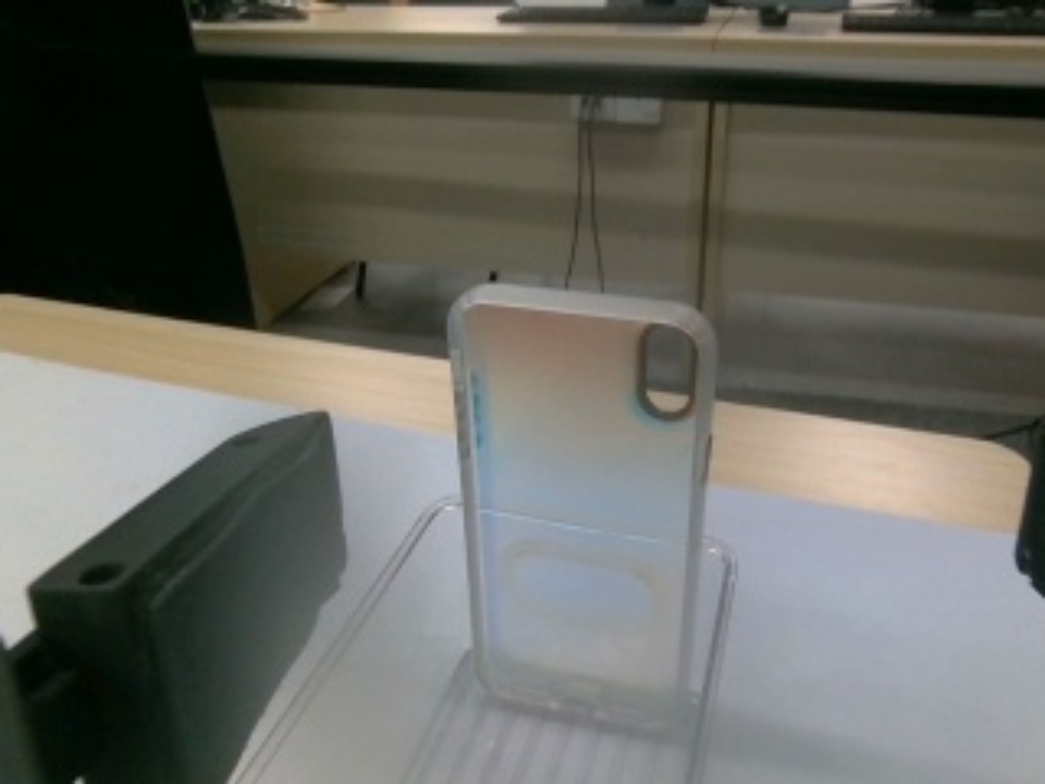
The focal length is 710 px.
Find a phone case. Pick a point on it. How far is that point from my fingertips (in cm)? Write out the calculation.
Where the fingertips would meet: at (671, 432), depth ~ 11.2 cm
Phone case: at (579, 449), depth ~ 20.7 cm
Forward = object depth - fingertip depth = 20.7 - 11.2 = 9.5 cm
Right of the fingertips ~ -1.9 cm
Down from the fingertips ~ 1.0 cm
Distance = sqrt(forward**2 + right**2 + down**2) = sqrt(9.5**2 + (-1.9)**2 + 1.0**2) = 9.7 cm
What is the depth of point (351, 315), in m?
2.004
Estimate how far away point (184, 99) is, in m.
1.141
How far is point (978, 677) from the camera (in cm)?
25.6
